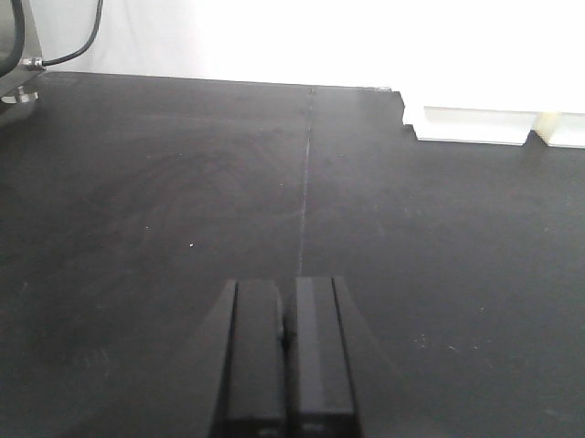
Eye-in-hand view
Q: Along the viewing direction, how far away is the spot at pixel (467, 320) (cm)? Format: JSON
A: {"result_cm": 31.9}
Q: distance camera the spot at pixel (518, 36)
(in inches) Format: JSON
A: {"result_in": 27.1}
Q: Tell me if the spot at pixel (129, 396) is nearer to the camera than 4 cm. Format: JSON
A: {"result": false}
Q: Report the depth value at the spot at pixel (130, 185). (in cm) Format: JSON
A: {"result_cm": 46.4}
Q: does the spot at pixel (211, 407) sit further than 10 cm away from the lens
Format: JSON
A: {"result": false}
